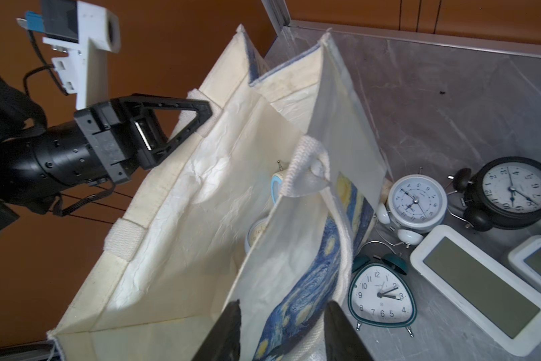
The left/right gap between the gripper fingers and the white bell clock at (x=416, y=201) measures 0.197 m right.
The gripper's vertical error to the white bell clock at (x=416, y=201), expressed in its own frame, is 0.081 m down.
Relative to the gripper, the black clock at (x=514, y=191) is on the right.
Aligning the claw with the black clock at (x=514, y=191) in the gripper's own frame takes 0.307 m right and 0.053 m down.
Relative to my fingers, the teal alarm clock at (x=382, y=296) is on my right.
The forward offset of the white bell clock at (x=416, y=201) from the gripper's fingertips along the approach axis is 0.228 m.
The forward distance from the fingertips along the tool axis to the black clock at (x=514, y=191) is 0.206 m.
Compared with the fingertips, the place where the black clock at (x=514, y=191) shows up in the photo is higher.
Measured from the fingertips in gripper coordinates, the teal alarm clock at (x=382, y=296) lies 0.137 m right, 0.179 m down and 0.155 m forward.
